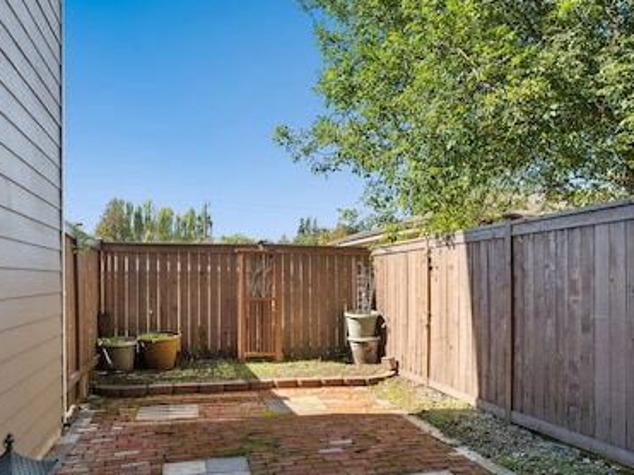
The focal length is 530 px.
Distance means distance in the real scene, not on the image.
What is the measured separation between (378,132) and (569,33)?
2633mm

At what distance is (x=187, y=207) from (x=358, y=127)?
1801 cm

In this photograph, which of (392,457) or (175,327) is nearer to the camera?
(392,457)

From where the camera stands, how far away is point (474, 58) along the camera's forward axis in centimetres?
586

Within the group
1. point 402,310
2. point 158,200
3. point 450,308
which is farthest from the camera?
point 158,200

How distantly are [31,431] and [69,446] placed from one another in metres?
0.62

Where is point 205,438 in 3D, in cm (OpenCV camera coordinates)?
(-87, 159, 407)

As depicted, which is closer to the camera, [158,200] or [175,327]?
[175,327]

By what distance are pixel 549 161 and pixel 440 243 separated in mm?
1798

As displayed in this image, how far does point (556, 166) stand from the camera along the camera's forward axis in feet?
20.1

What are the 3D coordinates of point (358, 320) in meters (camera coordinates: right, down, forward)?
(0.56, 1.12, 6.97)

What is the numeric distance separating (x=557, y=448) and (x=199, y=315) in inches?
199

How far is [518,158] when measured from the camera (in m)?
5.99

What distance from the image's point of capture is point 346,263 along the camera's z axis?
7.75m

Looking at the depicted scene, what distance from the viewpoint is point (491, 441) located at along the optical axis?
3.81 m

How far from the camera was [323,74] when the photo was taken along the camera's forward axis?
27.6 ft

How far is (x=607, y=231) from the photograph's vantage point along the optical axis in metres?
3.39

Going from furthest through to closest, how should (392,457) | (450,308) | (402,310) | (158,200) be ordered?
(158,200)
(402,310)
(450,308)
(392,457)

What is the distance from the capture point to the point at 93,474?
3298 mm

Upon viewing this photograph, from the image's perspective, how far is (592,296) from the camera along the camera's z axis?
137 inches

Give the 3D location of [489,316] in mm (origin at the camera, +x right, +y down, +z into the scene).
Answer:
(1542, 715, 4609)

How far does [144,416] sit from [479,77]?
15.6ft

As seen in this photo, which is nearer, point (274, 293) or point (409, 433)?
point (409, 433)
